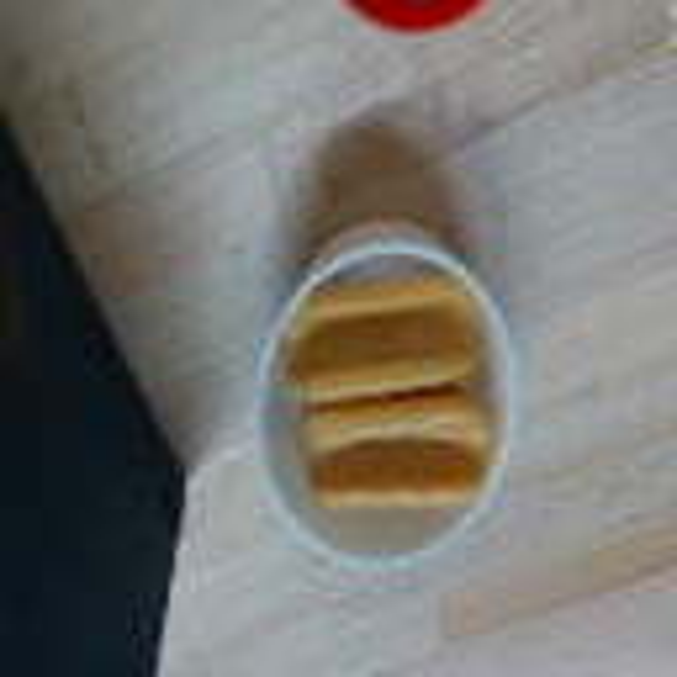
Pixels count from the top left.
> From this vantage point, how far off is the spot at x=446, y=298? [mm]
About 266 millimetres.
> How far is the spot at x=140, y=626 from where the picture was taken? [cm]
About 24.9 centimetres.
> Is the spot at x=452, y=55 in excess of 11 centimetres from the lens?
Yes.
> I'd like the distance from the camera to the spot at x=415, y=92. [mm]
About 264 millimetres.
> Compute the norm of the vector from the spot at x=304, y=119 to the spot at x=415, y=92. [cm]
About 4.5 centimetres.
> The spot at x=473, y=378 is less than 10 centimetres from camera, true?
No.
